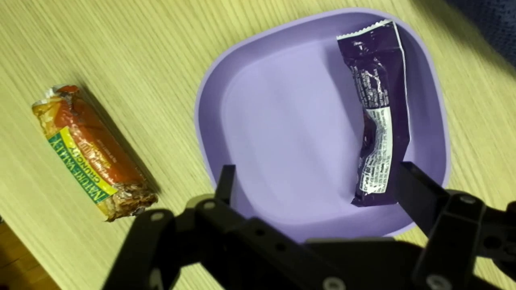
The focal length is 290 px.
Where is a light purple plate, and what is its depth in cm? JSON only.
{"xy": [282, 121], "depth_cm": 25.3}
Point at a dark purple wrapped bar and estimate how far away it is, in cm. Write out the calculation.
Pixel: (375, 81)
Edge pixels: (369, 26), (384, 204)
Size in the image = √((384 − 369)² + (204 − 26)²) = 179 px
Real size ≈ 13.8 cm
Distance = focal length × real size / size in the image = 290 × 13.8 / 179 = 22.4 cm
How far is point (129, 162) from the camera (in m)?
0.258
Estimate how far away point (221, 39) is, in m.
0.242
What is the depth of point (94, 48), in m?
0.248
